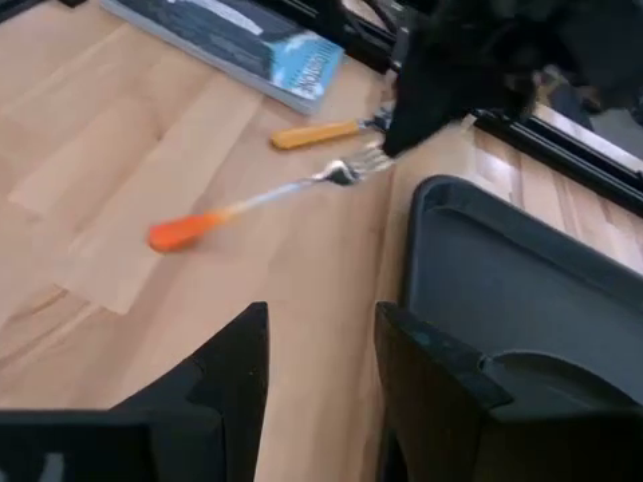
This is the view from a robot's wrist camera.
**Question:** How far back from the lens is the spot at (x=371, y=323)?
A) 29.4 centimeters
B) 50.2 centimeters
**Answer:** A

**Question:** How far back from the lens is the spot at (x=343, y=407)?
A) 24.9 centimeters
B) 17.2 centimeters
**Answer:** A

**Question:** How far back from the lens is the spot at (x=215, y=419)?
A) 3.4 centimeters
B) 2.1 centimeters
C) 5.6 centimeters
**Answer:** C

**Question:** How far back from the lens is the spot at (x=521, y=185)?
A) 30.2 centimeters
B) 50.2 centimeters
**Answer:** B

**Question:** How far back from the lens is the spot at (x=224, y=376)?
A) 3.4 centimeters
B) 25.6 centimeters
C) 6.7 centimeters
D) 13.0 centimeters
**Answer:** C

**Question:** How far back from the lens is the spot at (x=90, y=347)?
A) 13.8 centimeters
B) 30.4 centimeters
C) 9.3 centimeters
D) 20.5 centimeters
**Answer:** D

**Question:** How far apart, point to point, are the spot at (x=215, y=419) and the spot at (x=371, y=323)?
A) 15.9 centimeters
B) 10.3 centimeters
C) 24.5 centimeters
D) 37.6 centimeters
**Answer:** C

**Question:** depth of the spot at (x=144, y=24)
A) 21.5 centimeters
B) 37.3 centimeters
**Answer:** B

